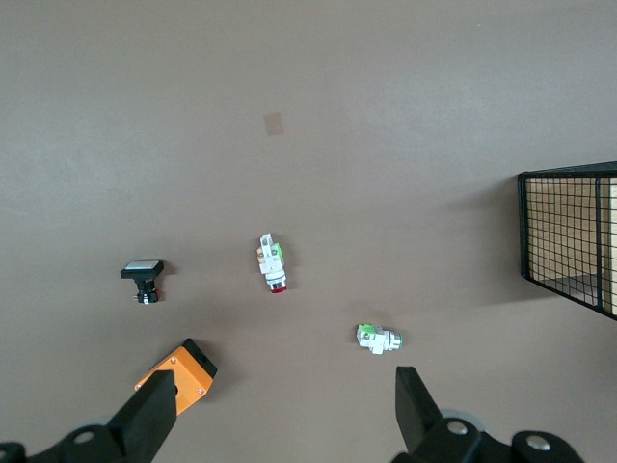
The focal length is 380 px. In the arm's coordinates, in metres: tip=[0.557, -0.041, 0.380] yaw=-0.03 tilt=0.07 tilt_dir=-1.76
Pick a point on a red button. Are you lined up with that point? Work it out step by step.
Red button: at (271, 263)
Where the gripper would land: (307, 235)
Error right in the image ~ -0.050 m
Error up in the image ~ -0.033 m
Image right, in the arm's axes = (cos(yaw), sin(yaw)) = (cos(-0.03), sin(-0.03)) = (1.000, -0.030)
Image up, in the arm's axes = (-sin(yaw), cos(yaw)) = (0.030, 1.000)
Move = error right * image right + error up * image up = -0.050 * (1.000, -0.030) + (-0.033) * (0.030, 1.000) = (-0.051, -0.032) m
Goal = tip + move = (0.557, -0.041) + (-0.051, -0.032) = (0.506, -0.073) m
Length of the move = sqrt((-0.051)**2 + (-0.032)**2) = 0.060 m
Lined up (within 0.02 m)? 0.060 >= 0.02, so no
